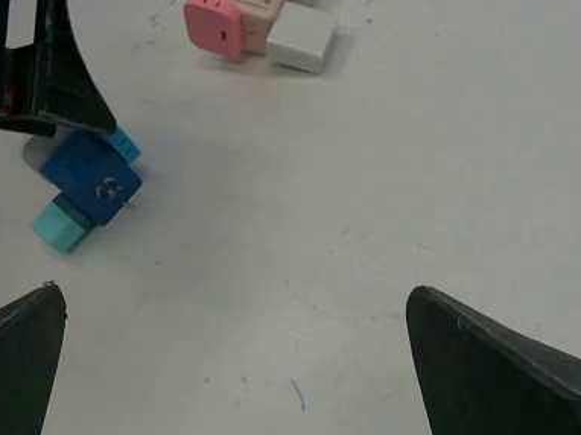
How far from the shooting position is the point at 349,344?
440mm

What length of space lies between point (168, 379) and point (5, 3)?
0.30 m

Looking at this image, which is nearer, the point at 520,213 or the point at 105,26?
the point at 520,213

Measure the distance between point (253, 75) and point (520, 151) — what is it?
0.27 m

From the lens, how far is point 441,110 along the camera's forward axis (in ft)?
1.70

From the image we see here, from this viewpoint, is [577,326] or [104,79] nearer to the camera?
[577,326]

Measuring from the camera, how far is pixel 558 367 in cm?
9.5

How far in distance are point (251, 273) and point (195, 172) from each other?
0.13 m

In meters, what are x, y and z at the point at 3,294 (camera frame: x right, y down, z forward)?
(-0.282, 0.076, 0.565)

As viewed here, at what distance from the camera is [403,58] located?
55.9 centimetres

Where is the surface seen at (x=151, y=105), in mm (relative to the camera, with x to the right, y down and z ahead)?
(-149, -119, 633)

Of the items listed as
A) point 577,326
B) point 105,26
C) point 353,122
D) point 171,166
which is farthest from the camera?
point 105,26

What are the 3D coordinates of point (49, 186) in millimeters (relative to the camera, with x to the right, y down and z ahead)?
(-258, -33, 621)

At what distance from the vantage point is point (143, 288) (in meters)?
0.52

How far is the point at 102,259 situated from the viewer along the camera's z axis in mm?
549

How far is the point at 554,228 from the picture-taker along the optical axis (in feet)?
1.44

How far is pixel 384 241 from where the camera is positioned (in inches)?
18.66

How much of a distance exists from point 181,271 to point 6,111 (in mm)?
194

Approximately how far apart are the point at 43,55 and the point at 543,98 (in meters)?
0.38

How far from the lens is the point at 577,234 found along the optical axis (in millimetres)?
432

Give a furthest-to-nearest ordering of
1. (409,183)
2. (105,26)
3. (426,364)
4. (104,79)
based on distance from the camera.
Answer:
(105,26), (104,79), (409,183), (426,364)

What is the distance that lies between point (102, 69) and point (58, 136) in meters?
0.19

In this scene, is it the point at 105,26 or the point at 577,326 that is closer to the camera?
the point at 577,326
